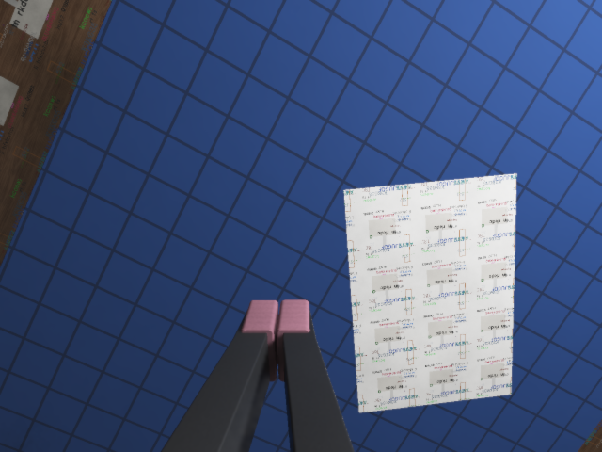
From the lens, the point at (588,29) is about 12 inches away.
From the viewpoint of this photo, the point at (53,49) is 36 inches away.
Of the point at (282,59) and the point at (120,395), the shallower in depth is the point at (282,59).
